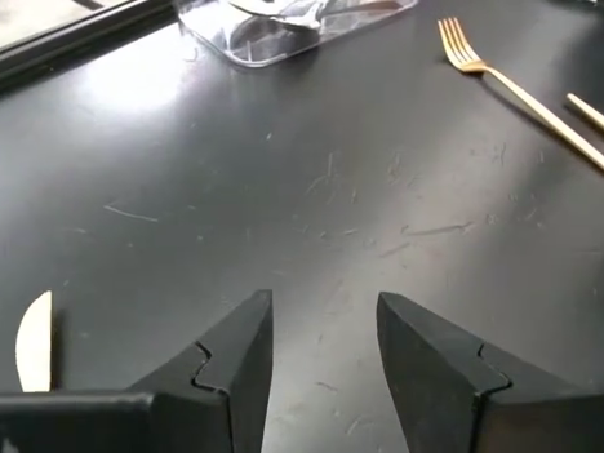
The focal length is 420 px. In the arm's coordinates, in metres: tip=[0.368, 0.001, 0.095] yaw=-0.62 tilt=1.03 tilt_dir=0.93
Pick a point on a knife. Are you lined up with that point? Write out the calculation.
Knife: pixel (34, 342)
Spot straight below the gripper: (304, 418)
Gap right in the picture ≈ -0.129 m
Gap up in the picture ≈ 0.032 m
Picture right, in the arm's axes = (cos(yaw), sin(yaw)) = (cos(-0.62), sin(-0.62)) = (0.814, -0.581)
Picture up, in the arm's axes = (-sin(yaw), cos(yaw)) = (0.581, 0.814)
Move = gap right × picture right + gap up × picture up = -0.129 × (0.814, -0.581) + 0.032 × (0.581, 0.814) = (-0.086, 0.101) m
New position = tip + move = (0.368, 0.001) + (-0.086, 0.101) = (0.282, 0.102) m
Length of the move = √((-0.086)² + 0.101²) = 0.133 m
Lined up (within 0.02 m)? 0.133 ≥ 0.02, so no
